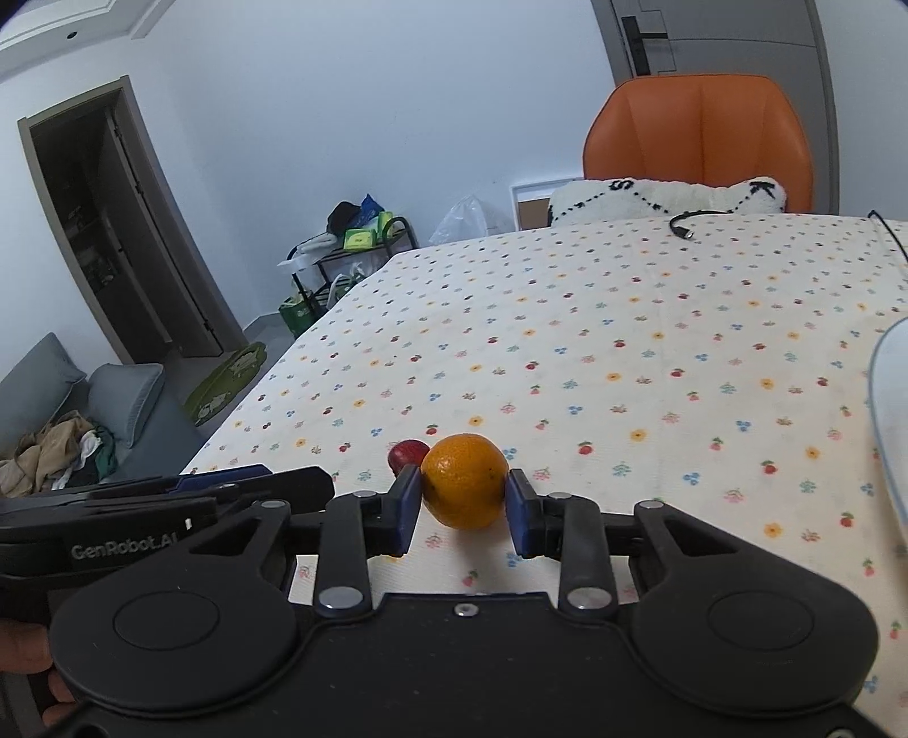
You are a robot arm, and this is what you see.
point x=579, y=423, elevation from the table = 0.000 metres
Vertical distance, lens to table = 0.154 metres
